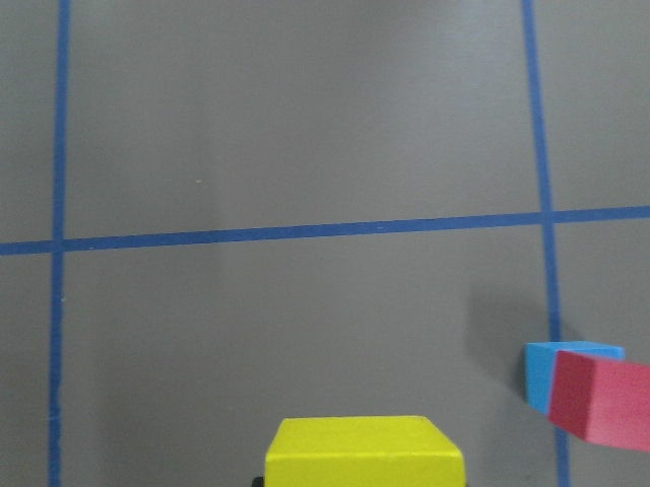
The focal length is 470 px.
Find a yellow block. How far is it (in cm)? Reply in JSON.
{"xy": [363, 450], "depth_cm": 13.3}
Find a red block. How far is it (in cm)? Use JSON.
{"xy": [605, 411], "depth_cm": 27.5}
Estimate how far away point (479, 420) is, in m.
0.373
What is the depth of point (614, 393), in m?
0.276
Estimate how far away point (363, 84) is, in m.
0.395
